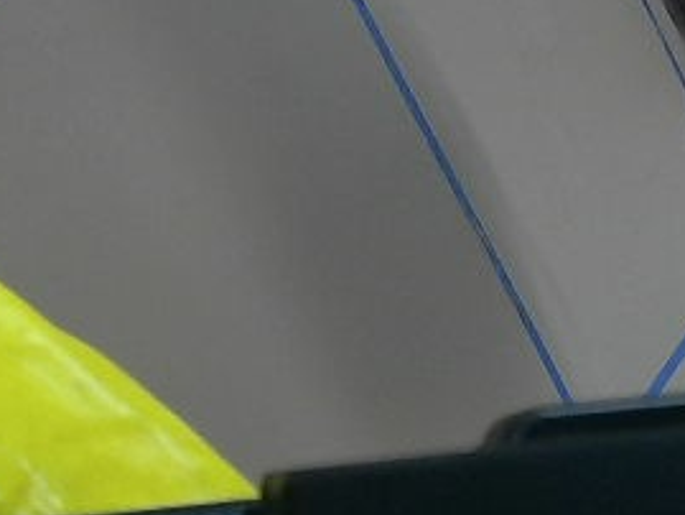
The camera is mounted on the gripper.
Q1. Depth of the spot at pixel (x=128, y=6) from the viewer?
A: 575 mm
B: 1087 mm
C: 304 mm
D: 161 mm
A1. A

Q2. How far does the camera sit from the spot at pixel (x=574, y=358)?
A: 2812 mm
B: 1476 mm
C: 775 mm
D: 407 mm
A2. C

Q3. Compute the depth of the spot at pixel (x=362, y=62) in camera coordinates.
A: 704 mm
B: 395 mm
A3. A

